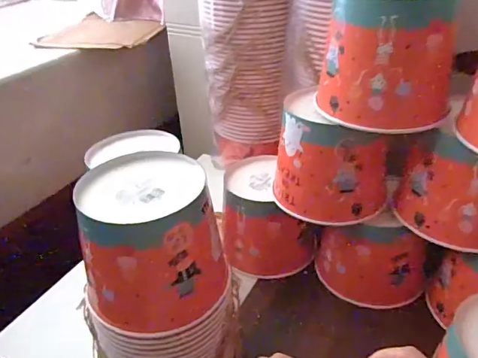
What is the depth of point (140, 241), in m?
0.394
